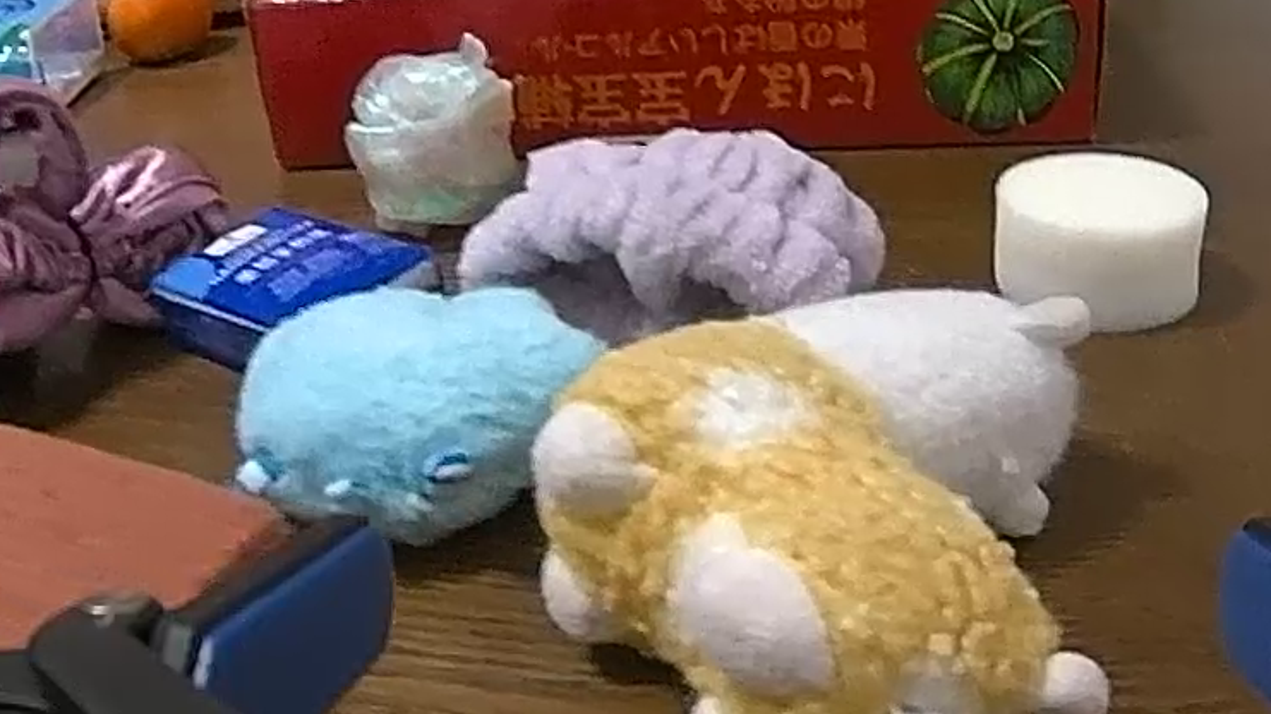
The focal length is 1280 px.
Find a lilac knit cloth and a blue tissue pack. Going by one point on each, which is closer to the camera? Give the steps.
Lilac knit cloth: at (669, 230), depth ≈ 29.9 cm
Blue tissue pack: at (278, 261), depth ≈ 34.0 cm
Compare the depths: 29.9 < 34.0
Closer to the camera: lilac knit cloth
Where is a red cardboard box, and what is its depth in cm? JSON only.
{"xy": [831, 14], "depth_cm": 45.1}
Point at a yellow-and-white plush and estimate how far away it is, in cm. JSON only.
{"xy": [736, 517], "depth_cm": 19.5}
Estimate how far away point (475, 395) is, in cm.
26.1
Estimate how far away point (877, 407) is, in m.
0.23
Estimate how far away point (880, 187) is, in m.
0.44
